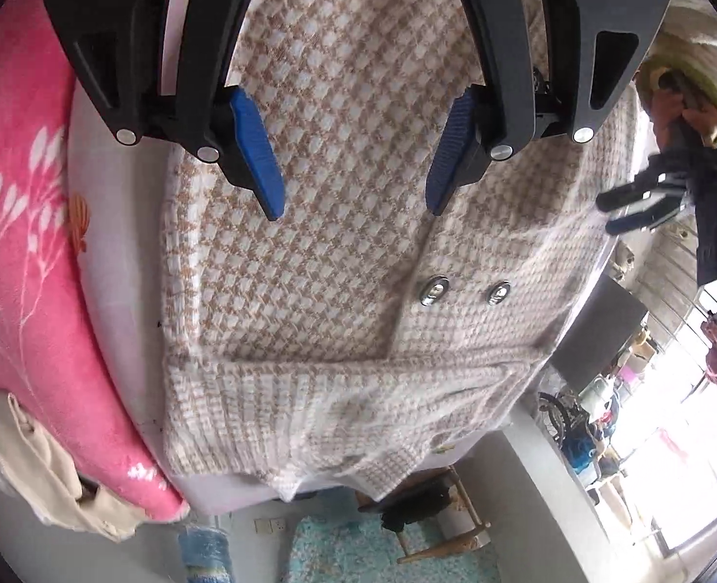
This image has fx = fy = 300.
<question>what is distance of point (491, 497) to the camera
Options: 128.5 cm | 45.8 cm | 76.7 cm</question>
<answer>128.5 cm</answer>
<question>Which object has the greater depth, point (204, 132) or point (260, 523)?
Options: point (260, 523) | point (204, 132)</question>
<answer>point (260, 523)</answer>
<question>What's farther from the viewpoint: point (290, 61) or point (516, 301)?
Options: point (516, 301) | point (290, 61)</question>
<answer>point (516, 301)</answer>
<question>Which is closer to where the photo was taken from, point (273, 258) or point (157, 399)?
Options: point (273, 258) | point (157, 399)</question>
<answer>point (273, 258)</answer>
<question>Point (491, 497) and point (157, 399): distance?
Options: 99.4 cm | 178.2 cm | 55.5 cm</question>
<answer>178.2 cm</answer>
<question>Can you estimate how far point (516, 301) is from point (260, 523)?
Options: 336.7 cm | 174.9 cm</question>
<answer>174.9 cm</answer>
